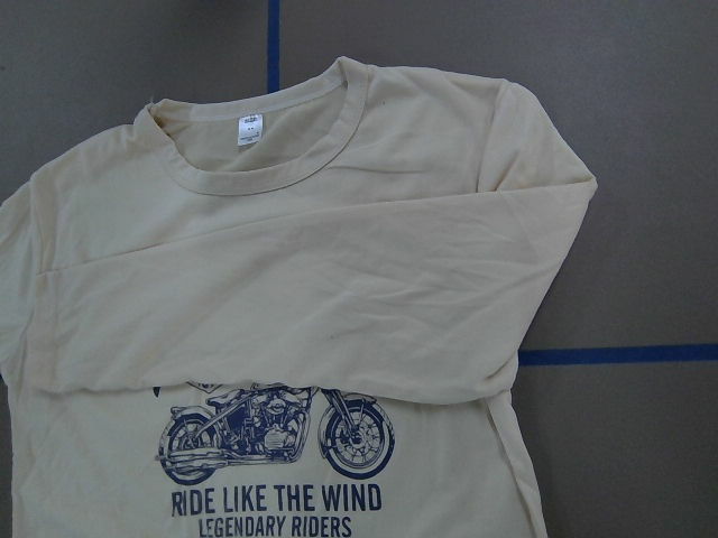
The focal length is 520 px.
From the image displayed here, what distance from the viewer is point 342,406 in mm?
355

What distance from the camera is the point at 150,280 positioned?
40.8 centimetres

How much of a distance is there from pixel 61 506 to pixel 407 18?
0.46m

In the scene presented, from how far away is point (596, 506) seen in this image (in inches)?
12.27

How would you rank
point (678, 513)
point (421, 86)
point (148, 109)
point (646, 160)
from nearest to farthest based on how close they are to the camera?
point (678, 513)
point (646, 160)
point (421, 86)
point (148, 109)

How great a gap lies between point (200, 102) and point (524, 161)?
266 mm

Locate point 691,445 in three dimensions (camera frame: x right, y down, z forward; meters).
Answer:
(0.196, 0.106, 0.306)

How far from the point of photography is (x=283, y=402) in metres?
0.36

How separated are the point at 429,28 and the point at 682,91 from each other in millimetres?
182

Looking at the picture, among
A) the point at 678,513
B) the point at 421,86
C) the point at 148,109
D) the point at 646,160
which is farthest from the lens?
the point at 148,109

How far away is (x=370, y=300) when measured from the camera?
1.176ft

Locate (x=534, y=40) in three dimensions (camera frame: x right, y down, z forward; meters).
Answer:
(0.125, -0.163, 0.374)

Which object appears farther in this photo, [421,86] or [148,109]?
[148,109]

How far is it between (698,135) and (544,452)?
0.23m

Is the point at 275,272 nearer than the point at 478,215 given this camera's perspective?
No

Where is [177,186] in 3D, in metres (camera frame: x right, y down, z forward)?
(-0.147, -0.065, 0.419)

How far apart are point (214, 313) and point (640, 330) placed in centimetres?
29.2

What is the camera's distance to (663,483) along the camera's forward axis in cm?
30.6

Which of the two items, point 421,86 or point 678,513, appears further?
point 421,86

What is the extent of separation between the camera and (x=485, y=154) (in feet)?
1.16

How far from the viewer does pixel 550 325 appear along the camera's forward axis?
336 millimetres

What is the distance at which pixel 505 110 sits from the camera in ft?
1.16

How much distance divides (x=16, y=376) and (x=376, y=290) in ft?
1.01
